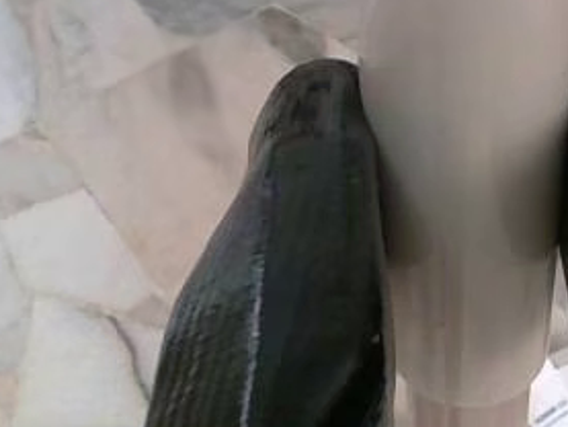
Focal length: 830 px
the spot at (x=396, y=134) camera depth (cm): 7.9
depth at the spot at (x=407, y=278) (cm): 9.6
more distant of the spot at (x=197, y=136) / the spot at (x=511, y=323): spot at (x=197, y=136)
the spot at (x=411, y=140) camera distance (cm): 7.7
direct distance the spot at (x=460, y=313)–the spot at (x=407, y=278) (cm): 0.7
